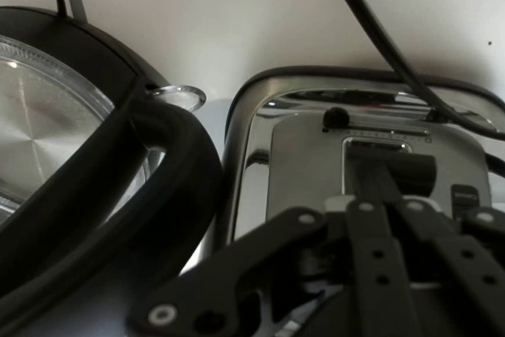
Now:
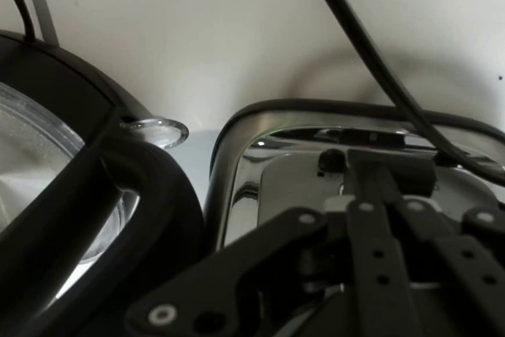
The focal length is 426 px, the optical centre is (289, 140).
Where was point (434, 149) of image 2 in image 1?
[427, 105]
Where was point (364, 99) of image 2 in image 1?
[365, 64]
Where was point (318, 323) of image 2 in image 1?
on the gripper
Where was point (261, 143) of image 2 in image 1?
[272, 103]
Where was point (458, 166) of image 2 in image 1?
[449, 121]
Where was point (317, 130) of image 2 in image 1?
[321, 92]
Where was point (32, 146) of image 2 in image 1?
[67, 112]
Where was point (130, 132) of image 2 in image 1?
[153, 98]
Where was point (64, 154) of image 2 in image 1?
[96, 118]
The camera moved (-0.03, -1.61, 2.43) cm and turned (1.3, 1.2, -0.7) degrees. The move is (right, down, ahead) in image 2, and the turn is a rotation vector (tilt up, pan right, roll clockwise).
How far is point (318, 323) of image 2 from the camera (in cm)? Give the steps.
Match in image 1: it moves with the camera, so can't triangulate
Depth: about 8.6 cm
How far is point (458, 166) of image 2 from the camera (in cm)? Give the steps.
Match in image 1: (449, 121)
Lens distortion: small
With the camera's turn undone = (449, 121) rotated by (-1.3, -1.2, 0.7) degrees = (439, 133)
Parallax in y = 133 - 166 = -33 px
Pixels from centre = 133 - 140 = -7 px
Depth = (focal length * move down - pixels from centre * move ahead) / parallax = (426 * (-1.61) - (-7) * 2.43) / (-33) = (-685.86 - (-17.01)) / (-33) = -668.85 / (-33) = 20.3 cm
